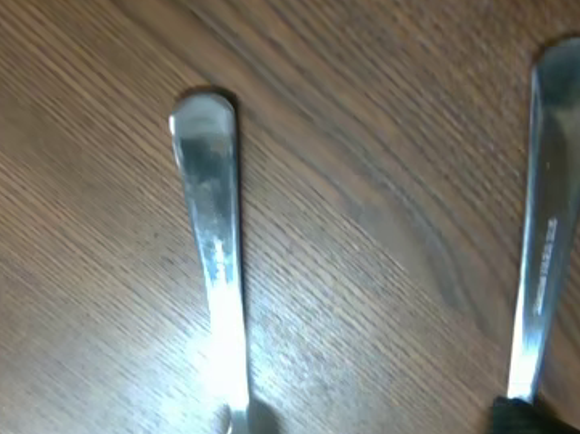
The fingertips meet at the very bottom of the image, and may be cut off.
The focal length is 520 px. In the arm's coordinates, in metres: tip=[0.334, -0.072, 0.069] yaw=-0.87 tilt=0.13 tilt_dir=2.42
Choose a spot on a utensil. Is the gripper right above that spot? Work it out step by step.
Utensil: pixel (574, 71)
Where the gripper would land: (264, 233)
Error right in the image ≈ 0.077 m
Error up in the image ≈ 0.053 m
Image right, in the arm's axes = (cos(yaw), sin(yaw)) = (cos(-0.87), sin(-0.87)) = (0.645, -0.764)
Image up, in the arm's axes = (-sin(yaw), cos(yaw)) = (0.764, 0.645)
Move = error right × image right + error up × image up = 0.077 × (0.645, -0.764) + 0.053 × (0.764, 0.645) = (0.090, -0.025) m
Goal = tip + move = (0.334, -0.072) + (0.090, -0.025) = (0.424, -0.097) m
Length of the move = √(0.090² + (-0.025)²) = 0.093 m
Lined up (within 0.02 m)? 0.093 ≥ 0.02, so no
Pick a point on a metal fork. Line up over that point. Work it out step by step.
Metal fork: pixel (201, 121)
Where the gripper would land: (264, 233)
Error right in the image ≈ -0.020 m
Error up in the image ≈ 0.035 m
Image right, in the arm's axes = (cos(yaw), sin(yaw)) = (cos(-0.87), sin(-0.87)) = (0.645, -0.764)
Image up, in the arm's axes = (-sin(yaw), cos(yaw)) = (0.764, 0.645)
Move = error right × image right + error up × image up = -0.020 × (0.645, -0.764) + 0.035 × (0.764, 0.645) = (0.014, 0.038) m
Goal = tip + move = (0.334, -0.072) + (0.014, 0.038) = (0.348, -0.034) m
Length of the move = √(0.014² + 0.038²) = 0.040 m
Lined up before the move (within 0.02 m)? 0.040 ≥ 0.02, so no
